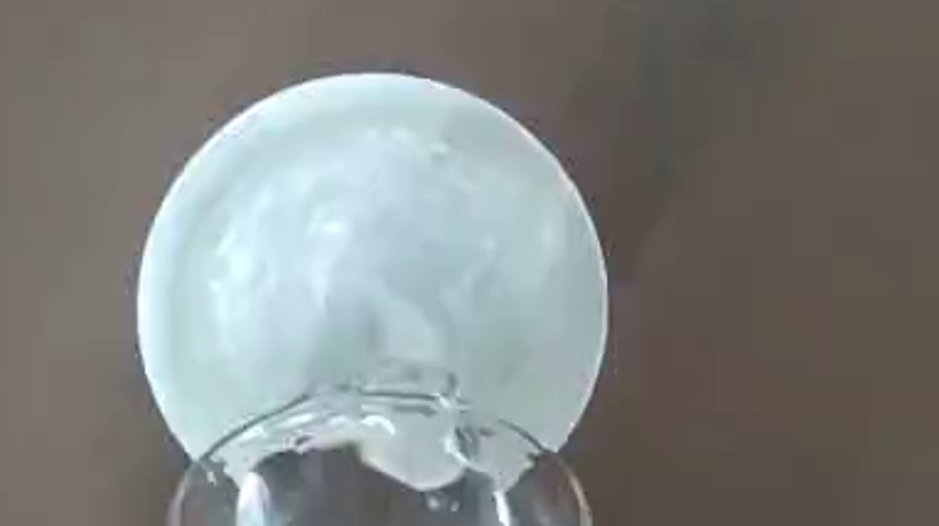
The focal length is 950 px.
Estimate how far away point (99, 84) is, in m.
0.267
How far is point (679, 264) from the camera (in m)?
0.294
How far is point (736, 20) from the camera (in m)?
0.287
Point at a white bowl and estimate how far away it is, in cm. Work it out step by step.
Location: (372, 222)
Edges: (141, 268), (601, 256)
Span in pixels = sqrt((601 - 141)^2 + (268 - 256)^2) = 460 px
Real span ≈ 11.5 cm
Depth = focal length * real span / span in pixels = 950 * 11.5 / 460 = 23.8 cm
